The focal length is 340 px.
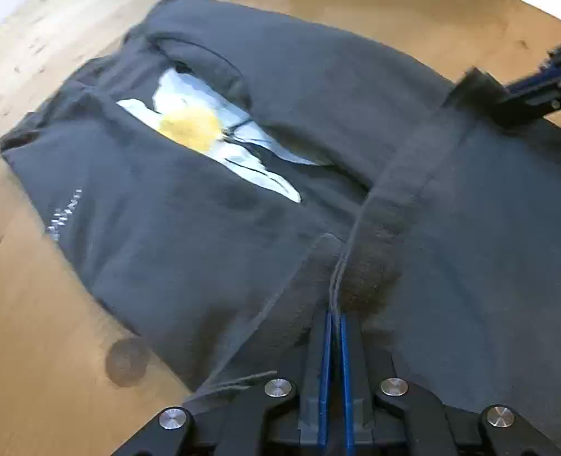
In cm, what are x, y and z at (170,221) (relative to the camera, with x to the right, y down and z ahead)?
(-5.6, -0.3, 16.7)

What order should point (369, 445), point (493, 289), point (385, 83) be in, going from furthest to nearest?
1. point (385, 83)
2. point (493, 289)
3. point (369, 445)

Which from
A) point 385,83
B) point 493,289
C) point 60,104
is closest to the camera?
point 493,289

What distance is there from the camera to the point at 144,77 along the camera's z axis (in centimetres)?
24.0

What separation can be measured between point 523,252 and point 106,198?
22.4 centimetres

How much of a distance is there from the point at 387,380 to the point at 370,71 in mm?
171

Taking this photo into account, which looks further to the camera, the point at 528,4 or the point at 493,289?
the point at 528,4

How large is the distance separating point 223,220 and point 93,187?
0.098 meters

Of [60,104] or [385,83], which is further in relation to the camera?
[60,104]

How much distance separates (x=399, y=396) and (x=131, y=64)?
30.6 centimetres

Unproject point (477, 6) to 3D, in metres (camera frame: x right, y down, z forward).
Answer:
(0.201, -0.245, 0.266)

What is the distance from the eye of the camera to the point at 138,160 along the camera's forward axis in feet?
0.633

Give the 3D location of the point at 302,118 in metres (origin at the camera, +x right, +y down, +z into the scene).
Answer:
(0.011, -0.058, 0.175)

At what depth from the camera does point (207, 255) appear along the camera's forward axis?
0.156 meters

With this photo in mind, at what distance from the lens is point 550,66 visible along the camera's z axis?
135 millimetres

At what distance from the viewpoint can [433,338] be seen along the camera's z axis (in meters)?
0.121

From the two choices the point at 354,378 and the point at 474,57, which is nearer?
the point at 354,378

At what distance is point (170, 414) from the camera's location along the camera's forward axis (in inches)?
2.74

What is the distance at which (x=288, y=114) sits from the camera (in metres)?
0.178

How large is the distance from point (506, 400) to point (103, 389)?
0.192 metres

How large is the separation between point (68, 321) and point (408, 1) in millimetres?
401

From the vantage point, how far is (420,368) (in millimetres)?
117

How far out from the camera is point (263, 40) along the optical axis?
20.9 centimetres
